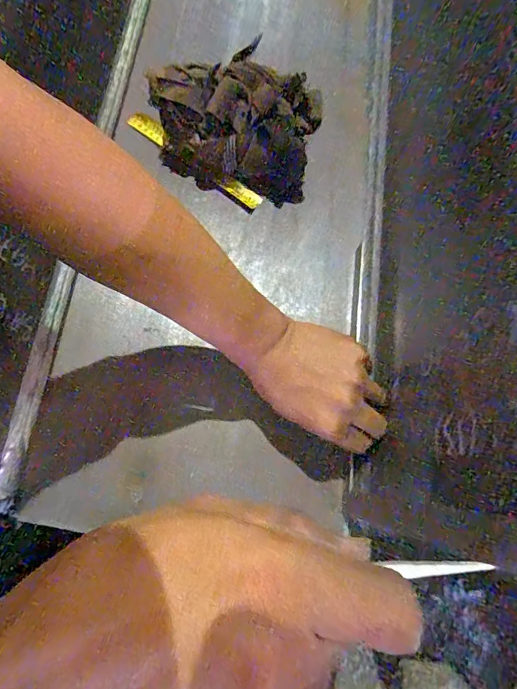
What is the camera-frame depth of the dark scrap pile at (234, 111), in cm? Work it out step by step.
Edges: (148, 99), (322, 99)
Real size across the line of sight ≈ 18.7 cm
Size in pixels = 322 - 148 = 174 px
Focal length ≈ 430 px
Depth = focal length × real size / size in pixels = 430 × 18.7 / 174 = 46.2 cm
